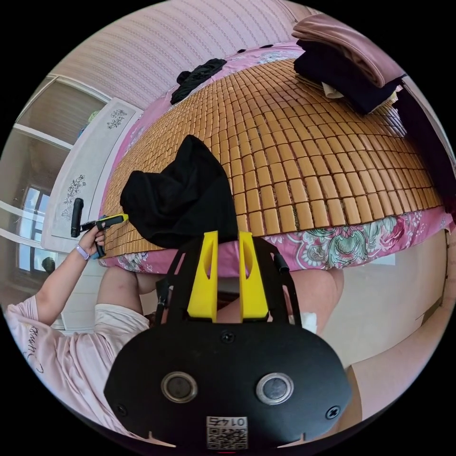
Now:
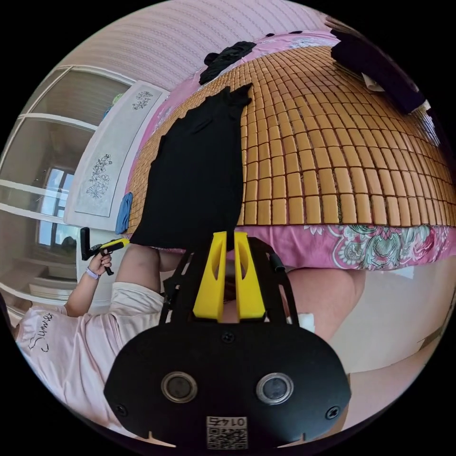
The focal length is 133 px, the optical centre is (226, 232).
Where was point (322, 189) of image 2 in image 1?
[279, 202]
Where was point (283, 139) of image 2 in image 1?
[242, 158]
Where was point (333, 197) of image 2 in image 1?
[289, 207]
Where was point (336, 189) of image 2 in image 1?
[291, 200]
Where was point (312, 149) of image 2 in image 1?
[269, 165]
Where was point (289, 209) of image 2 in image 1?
[249, 223]
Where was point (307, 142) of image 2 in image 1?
[263, 159]
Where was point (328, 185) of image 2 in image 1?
[284, 198]
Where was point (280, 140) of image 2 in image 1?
[240, 159]
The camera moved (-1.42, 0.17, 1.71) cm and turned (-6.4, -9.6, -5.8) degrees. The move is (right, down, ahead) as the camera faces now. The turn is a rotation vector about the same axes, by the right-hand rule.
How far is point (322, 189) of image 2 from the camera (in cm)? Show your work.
Same point in image 1: (279, 202)
Lens distortion: too large to triangulate
Depth ≈ 13.1 cm
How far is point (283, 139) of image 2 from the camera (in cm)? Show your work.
Same point in image 1: (242, 158)
Lens distortion: too large to triangulate
Depth ≈ 16.9 cm
